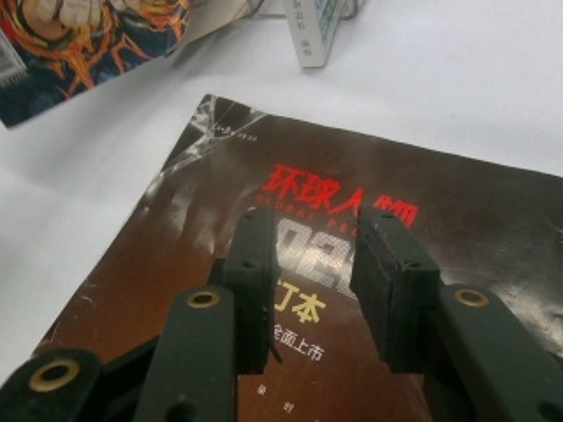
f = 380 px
| pixel (331, 241) camera range | 18 centimeters. |
| 3D dist pixel (319, 37) to pixel (398, 122) | 7 centimeters. |
| front-most of pixel (497, 189), pixel (78, 336) | Pixel (497, 189). |
| pixel (227, 190) to pixel (78, 336) dist | 11 centimeters. |
